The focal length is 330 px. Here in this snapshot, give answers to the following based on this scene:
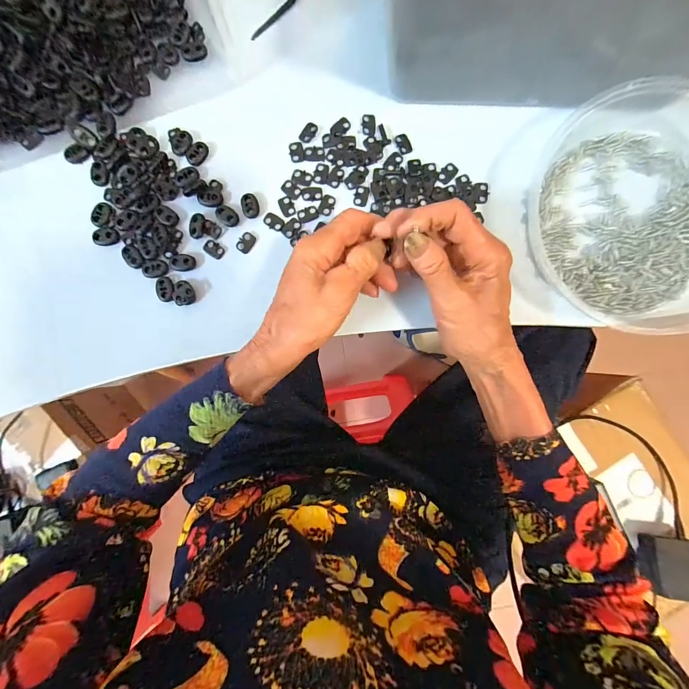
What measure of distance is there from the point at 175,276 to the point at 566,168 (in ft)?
1.150

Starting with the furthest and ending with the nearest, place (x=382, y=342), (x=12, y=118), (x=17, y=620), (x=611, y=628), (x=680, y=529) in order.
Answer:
(x=382, y=342) → (x=680, y=529) → (x=12, y=118) → (x=611, y=628) → (x=17, y=620)

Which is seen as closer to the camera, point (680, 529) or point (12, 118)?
point (12, 118)

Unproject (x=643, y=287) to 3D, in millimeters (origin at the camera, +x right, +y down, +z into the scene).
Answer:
(251, -47, 279)

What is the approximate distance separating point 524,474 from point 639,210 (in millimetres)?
244

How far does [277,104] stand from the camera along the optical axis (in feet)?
0.986

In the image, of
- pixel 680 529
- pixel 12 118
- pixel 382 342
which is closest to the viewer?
pixel 12 118

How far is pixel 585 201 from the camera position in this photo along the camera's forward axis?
287 mm

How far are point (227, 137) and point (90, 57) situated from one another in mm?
121

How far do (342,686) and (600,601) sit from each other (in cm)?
20.5

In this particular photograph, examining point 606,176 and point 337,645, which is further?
point 606,176

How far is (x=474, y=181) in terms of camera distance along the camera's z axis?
0.964ft

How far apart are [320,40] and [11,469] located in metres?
0.978

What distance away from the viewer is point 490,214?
0.293 m

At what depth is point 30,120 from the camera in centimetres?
28.3

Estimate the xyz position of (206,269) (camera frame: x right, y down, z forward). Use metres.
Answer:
(-0.123, -0.067, 0.297)

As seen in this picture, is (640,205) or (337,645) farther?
(640,205)

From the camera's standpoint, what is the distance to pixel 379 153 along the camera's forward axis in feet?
0.973

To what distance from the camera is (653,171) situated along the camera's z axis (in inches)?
11.20

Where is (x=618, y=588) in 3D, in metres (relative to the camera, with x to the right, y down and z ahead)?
(0.202, 0.180, 0.245)

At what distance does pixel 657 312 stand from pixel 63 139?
0.532m

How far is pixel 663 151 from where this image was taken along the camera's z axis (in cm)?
28.4

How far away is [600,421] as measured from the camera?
53.8 centimetres
